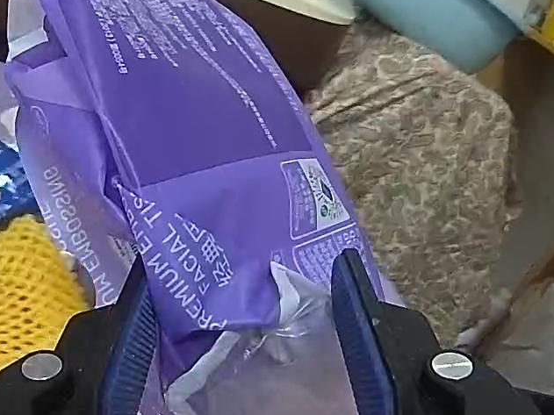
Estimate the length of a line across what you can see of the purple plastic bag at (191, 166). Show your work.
Physical span ≈ 7.0 cm
Edge pixels: (53, 237), (304, 109)
Span in the image = √((304 − 53)² + (237 − 109)²) = 282 px
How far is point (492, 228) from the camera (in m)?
0.886
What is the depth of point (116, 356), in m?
0.078
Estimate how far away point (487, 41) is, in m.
0.815
